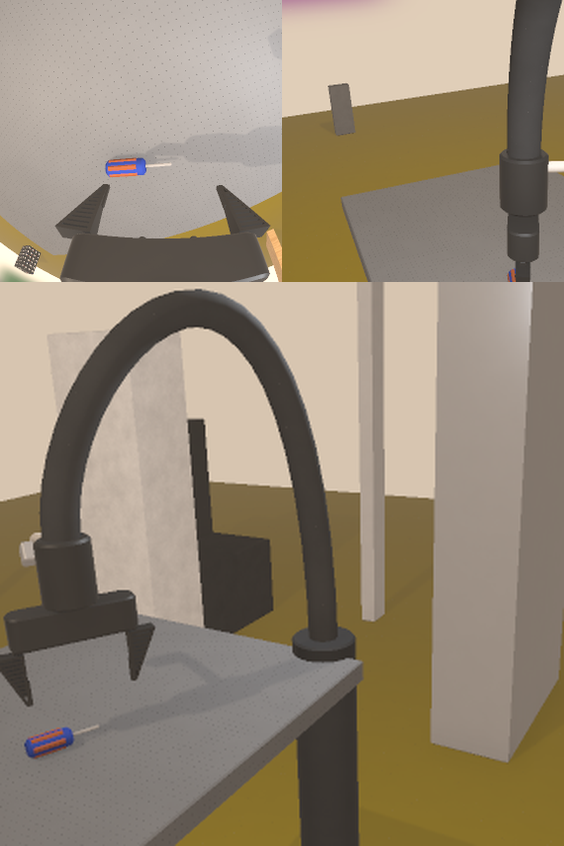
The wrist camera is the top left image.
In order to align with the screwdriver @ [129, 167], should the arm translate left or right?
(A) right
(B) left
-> (B)
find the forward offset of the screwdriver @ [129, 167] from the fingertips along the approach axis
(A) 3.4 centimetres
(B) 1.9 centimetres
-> (A)
